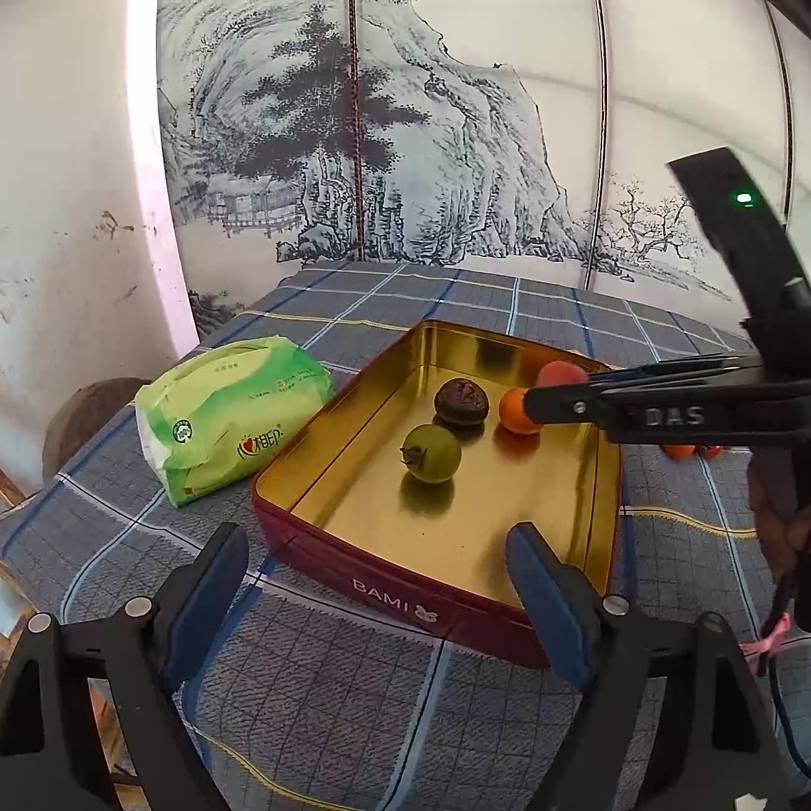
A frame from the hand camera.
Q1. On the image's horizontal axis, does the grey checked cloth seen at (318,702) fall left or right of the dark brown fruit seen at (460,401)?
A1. Left

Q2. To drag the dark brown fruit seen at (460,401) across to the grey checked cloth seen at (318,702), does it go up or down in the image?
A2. Down

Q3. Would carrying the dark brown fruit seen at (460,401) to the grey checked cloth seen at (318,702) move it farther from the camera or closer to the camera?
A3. Closer

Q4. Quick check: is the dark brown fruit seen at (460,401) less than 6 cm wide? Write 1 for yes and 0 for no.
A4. 1

